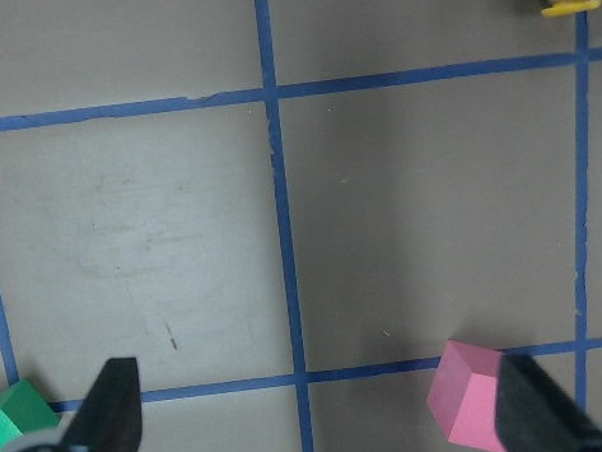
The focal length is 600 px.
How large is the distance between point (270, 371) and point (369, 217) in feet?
0.505

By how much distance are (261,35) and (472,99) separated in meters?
0.169

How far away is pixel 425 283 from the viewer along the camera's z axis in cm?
49.4

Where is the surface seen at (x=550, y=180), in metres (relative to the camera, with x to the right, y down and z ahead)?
(0.198, -0.037, 0.482)

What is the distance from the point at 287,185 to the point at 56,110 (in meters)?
0.184

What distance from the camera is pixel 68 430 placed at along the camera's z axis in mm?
109

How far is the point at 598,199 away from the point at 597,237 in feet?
0.104

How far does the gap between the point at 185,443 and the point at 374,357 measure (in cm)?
17.9

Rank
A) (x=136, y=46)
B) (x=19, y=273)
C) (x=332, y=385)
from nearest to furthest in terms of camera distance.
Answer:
1. (x=136, y=46)
2. (x=19, y=273)
3. (x=332, y=385)

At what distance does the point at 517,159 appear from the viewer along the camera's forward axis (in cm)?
47.7

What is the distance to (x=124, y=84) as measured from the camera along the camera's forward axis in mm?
442

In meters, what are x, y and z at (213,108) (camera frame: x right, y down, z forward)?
(-0.067, -0.089, 0.451)

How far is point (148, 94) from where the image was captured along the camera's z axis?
0.445 meters

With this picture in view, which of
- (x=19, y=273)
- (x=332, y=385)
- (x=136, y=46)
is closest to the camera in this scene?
(x=136, y=46)

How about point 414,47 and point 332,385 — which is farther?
point 332,385

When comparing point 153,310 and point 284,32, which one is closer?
point 284,32

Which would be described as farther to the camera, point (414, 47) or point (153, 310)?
point (153, 310)

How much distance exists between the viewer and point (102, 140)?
1.475 ft

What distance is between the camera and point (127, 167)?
455 millimetres

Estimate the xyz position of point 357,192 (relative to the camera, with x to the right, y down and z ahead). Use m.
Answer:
(0.044, -0.026, 0.473)

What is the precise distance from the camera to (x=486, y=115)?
1.533 feet

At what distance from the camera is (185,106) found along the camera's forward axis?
44.9 centimetres

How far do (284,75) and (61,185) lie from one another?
0.192 metres
